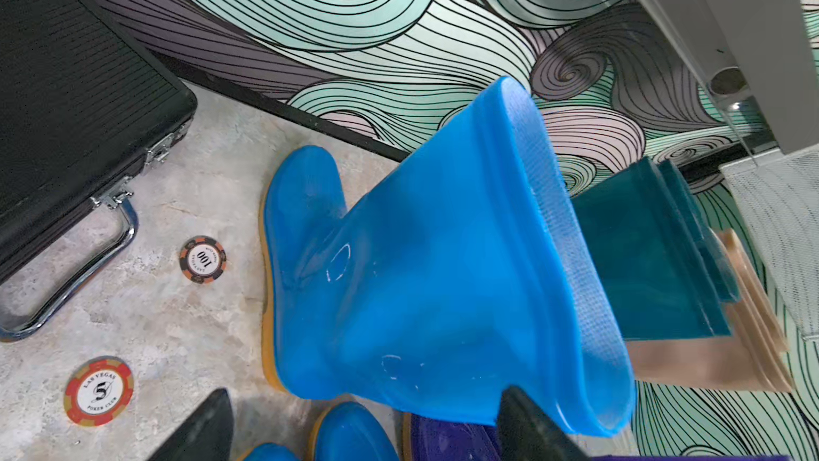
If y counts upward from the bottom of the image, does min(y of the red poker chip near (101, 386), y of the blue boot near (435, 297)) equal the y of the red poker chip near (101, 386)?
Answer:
Yes.
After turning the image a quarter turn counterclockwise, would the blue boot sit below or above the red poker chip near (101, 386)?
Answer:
Above.
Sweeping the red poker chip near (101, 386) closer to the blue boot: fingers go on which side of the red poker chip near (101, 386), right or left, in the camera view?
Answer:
Left.
